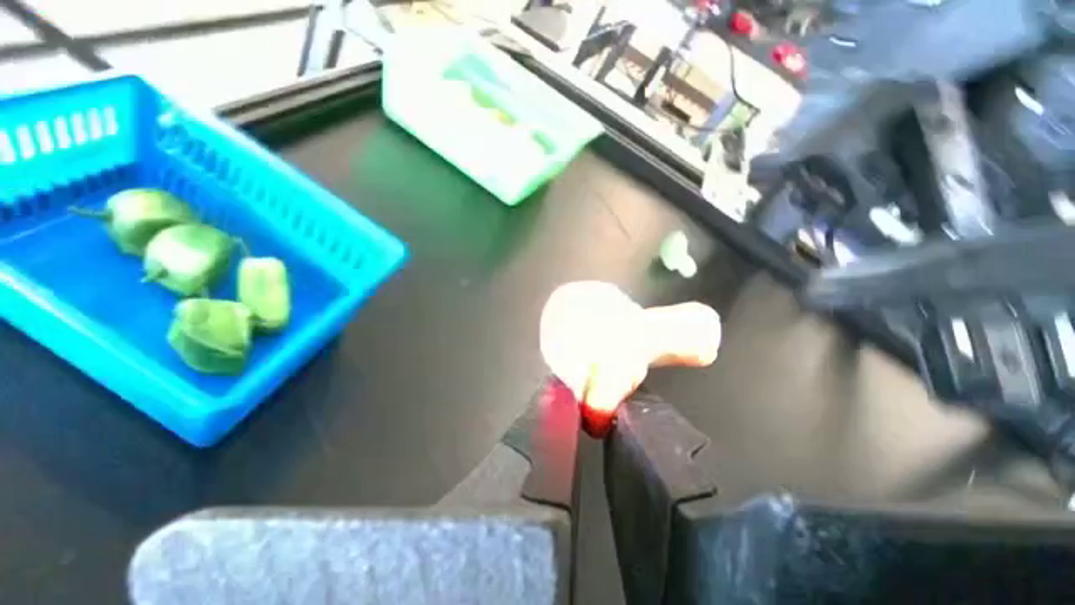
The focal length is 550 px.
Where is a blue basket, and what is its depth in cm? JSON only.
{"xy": [98, 136], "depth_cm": 24.1}
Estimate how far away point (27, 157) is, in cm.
21.9
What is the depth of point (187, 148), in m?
0.26
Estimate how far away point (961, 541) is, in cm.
3.5
